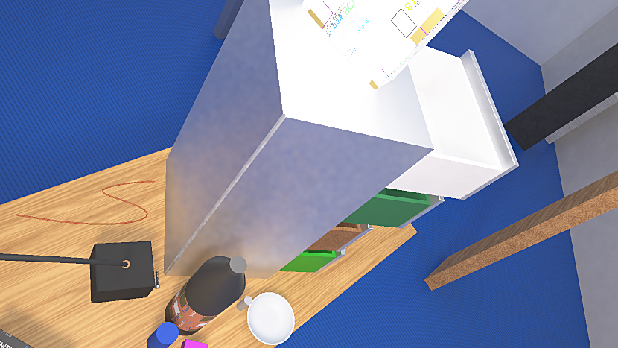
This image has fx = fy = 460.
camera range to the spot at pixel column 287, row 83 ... 59.6 centimetres
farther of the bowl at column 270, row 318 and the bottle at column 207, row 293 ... the bowl
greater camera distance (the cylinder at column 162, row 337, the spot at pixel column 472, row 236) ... the spot at pixel column 472, row 236
